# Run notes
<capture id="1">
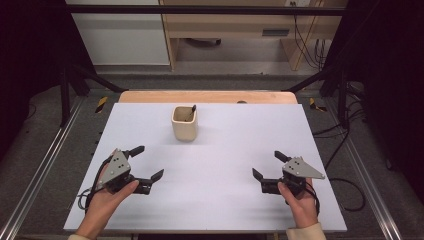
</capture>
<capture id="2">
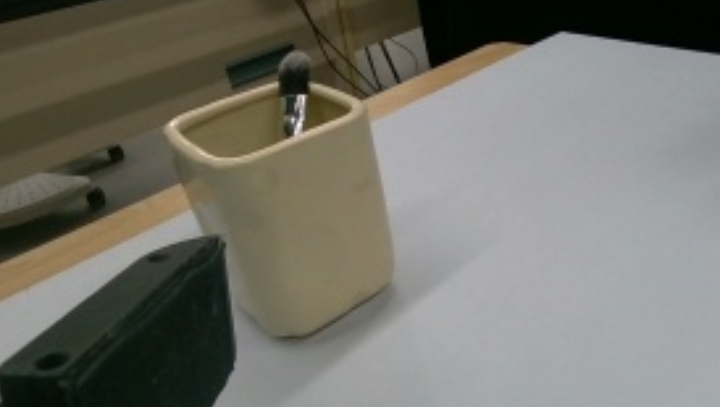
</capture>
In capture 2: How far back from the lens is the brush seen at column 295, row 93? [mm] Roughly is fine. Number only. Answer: 312
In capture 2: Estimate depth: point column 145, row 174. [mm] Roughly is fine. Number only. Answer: 2064
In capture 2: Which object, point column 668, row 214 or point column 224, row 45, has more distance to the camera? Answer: point column 224, row 45
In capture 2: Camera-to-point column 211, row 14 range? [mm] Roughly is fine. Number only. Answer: 1509
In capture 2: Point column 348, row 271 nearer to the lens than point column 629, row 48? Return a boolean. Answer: true
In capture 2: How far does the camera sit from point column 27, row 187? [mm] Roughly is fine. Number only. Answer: 1846
